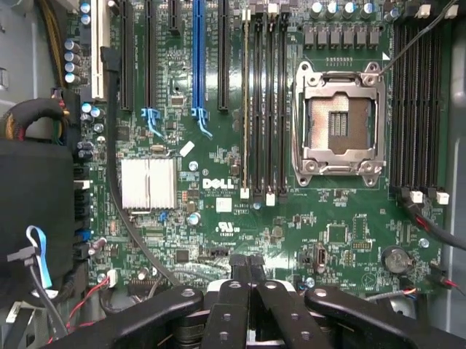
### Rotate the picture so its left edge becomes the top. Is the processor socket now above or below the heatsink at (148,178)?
below

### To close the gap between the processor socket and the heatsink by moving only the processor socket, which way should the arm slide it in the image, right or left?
left

